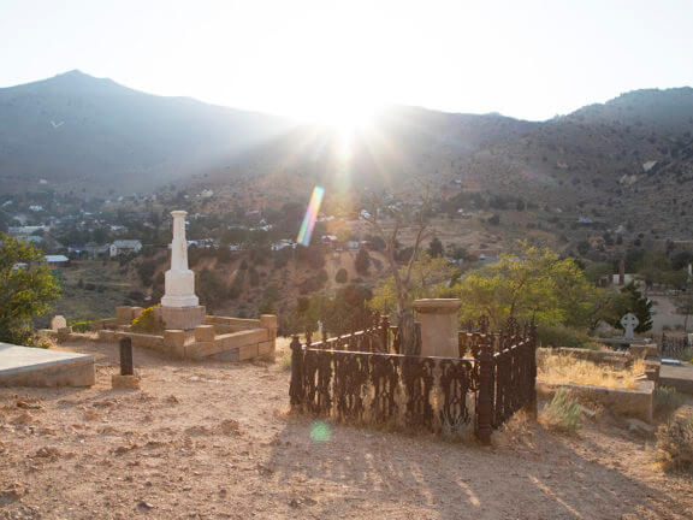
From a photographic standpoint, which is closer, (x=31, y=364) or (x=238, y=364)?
(x=31, y=364)

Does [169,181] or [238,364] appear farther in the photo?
[169,181]

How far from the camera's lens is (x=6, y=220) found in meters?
53.6

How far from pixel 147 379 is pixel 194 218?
46.6m

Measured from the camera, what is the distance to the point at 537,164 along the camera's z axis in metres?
60.8

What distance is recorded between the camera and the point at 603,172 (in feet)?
198

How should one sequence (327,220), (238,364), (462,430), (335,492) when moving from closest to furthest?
1. (335,492)
2. (462,430)
3. (238,364)
4. (327,220)

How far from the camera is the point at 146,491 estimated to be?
13.0ft

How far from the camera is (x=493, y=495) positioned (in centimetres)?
448

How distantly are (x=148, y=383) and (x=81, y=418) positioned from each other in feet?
9.41

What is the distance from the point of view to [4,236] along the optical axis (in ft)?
37.4

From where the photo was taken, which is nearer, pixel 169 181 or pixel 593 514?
pixel 593 514

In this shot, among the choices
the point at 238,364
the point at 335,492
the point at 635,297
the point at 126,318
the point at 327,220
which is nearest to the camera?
the point at 335,492

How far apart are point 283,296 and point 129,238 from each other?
18402mm

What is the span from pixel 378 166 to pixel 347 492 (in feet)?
199

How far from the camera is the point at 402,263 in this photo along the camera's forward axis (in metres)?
40.4

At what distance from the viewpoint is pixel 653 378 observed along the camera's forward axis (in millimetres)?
11950

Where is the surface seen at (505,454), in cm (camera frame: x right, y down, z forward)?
(153, 187, 572)

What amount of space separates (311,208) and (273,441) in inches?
2036

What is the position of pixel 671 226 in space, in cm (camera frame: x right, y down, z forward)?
(2679, -273, 4941)

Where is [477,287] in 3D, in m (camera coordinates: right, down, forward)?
(4.69, 0.97, 21.37)

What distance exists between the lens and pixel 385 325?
28.1 feet

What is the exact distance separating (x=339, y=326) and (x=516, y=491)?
3462 mm
